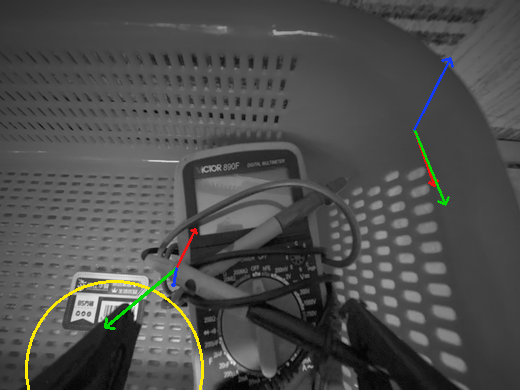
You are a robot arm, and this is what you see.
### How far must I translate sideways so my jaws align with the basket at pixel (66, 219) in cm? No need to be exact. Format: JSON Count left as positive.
{"left_cm": 14}

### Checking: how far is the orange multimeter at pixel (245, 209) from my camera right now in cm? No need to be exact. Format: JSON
{"value_cm": 12}

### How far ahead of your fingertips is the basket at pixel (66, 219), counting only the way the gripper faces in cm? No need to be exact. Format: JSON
{"value_cm": 8}

